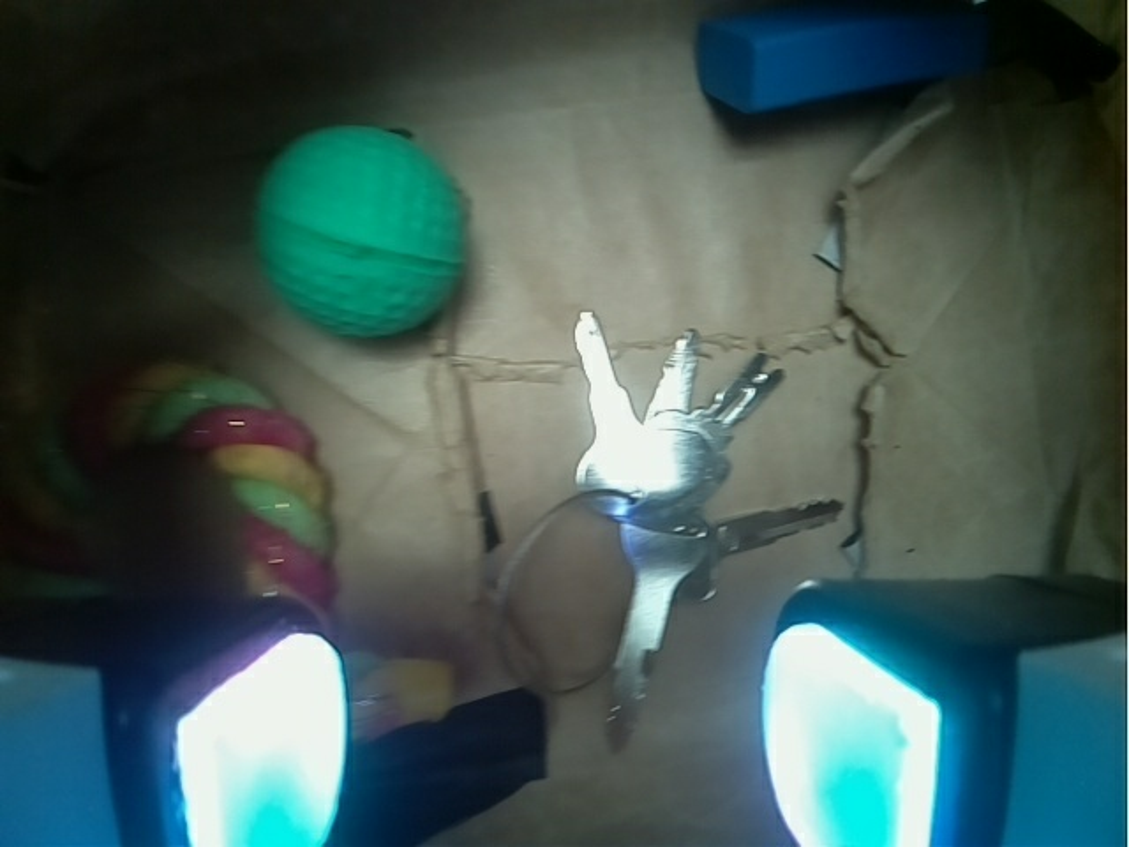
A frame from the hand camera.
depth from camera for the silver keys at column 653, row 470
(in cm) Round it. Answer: 14 cm.
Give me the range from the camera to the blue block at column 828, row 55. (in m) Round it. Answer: 0.12 m.
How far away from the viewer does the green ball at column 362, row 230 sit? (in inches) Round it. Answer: 4 in.
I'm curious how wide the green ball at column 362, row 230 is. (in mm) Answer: 38 mm.
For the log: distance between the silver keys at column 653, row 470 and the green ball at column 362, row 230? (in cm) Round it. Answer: 9 cm.
